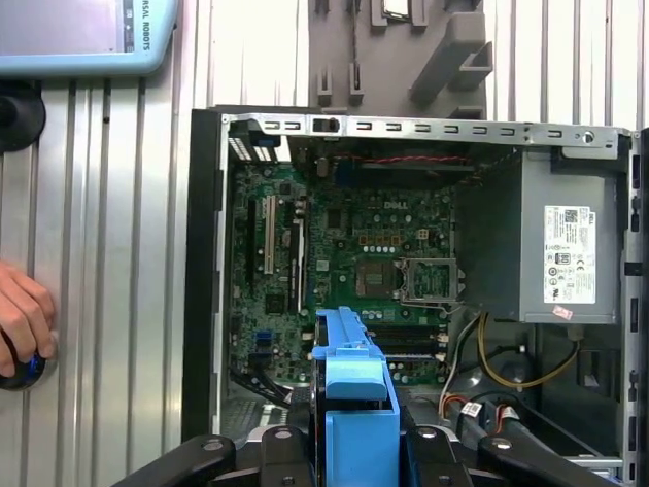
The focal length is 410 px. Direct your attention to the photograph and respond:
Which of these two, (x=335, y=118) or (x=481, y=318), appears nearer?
(x=335, y=118)

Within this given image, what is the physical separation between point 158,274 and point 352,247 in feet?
0.74

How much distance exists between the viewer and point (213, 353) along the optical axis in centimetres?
30.0

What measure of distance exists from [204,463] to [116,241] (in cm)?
43.1

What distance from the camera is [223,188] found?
30.5 cm

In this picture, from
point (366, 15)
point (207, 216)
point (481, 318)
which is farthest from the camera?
point (366, 15)

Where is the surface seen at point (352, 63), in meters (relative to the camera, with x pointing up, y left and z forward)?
(0.202, -0.032, 0.459)

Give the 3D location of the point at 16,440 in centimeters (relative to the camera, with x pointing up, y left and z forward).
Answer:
(-22.5, 35.1, 45.6)

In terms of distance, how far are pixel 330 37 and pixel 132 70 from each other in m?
0.23

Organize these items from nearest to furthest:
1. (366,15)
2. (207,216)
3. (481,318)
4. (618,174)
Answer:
(207,216), (618,174), (481,318), (366,15)

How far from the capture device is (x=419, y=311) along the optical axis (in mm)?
459

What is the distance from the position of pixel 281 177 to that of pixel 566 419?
0.39 meters

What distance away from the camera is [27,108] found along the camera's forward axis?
1.520ft

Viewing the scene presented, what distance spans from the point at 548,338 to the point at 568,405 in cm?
7.4

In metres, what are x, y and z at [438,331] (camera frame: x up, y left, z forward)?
(-0.097, -0.127, 0.454)

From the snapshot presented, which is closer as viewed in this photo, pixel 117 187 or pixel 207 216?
pixel 207 216

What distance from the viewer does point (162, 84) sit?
0.48m

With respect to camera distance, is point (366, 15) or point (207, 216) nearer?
point (207, 216)

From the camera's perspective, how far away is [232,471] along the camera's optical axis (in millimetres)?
104

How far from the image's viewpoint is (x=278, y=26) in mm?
486

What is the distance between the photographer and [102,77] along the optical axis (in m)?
0.47

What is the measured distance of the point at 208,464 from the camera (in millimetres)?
97

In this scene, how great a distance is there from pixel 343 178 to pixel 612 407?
32.0 centimetres
